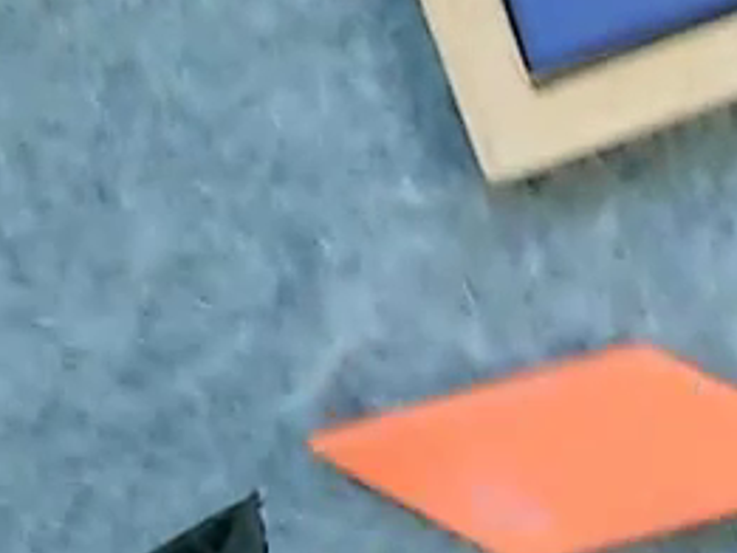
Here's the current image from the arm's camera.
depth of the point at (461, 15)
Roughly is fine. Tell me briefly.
The distance between the lens and the point at (461, 15) is 17 cm.
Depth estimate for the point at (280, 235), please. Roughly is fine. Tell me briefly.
The point at (280, 235) appears at a camera distance of 18 cm.
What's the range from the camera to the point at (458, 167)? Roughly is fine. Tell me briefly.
The distance between the lens and the point at (458, 167) is 18 cm.
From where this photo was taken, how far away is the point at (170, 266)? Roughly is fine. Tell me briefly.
Relative to the camera, the point at (170, 266) sits at a depth of 18 cm.
